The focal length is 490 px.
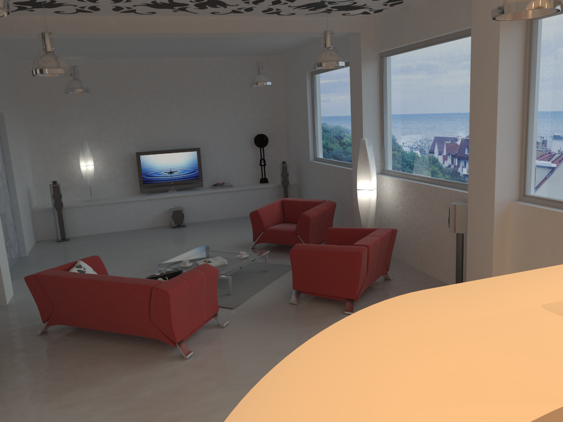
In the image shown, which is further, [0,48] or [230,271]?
[0,48]

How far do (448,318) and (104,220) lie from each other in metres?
9.75

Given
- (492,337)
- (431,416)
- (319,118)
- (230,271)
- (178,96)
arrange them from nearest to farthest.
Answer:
1. (431,416)
2. (492,337)
3. (230,271)
4. (319,118)
5. (178,96)

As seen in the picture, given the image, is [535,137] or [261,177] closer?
[535,137]

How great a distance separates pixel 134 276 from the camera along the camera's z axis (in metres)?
7.08

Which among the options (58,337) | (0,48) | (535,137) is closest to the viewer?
(535,137)

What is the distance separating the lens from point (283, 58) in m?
11.0

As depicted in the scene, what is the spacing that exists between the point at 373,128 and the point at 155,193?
17.5ft

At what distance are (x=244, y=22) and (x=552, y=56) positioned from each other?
3.81 metres

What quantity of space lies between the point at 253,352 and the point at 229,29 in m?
4.24

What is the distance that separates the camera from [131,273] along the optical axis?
721 centimetres

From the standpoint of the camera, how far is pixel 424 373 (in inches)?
35.7

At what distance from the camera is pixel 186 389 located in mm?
4049

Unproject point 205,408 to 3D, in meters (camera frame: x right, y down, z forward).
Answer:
(-0.58, 1.53, 3.77)

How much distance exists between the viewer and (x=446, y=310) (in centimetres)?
111

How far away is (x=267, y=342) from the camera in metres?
4.81

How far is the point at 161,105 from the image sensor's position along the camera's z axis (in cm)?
1051

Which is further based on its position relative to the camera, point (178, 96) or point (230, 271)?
point (178, 96)

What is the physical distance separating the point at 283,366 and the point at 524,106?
4.54 m

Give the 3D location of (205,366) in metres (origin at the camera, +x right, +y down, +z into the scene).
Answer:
(-0.69, 1.41, 4.40)

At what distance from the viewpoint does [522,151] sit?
190 inches

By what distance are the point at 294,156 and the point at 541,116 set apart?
680 centimetres

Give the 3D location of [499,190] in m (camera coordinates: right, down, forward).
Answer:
(2.17, -0.20, 4.86)
